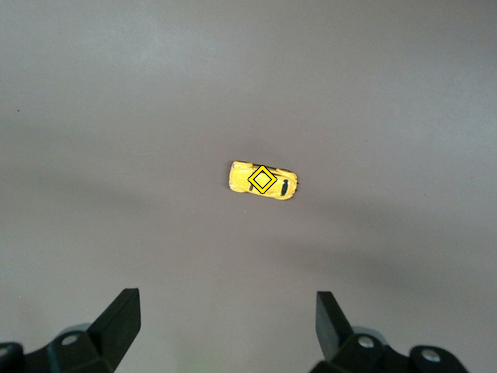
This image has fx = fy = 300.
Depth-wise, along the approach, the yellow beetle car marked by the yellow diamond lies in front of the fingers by 291mm.
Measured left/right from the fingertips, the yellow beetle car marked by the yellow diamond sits 32mm to the right.
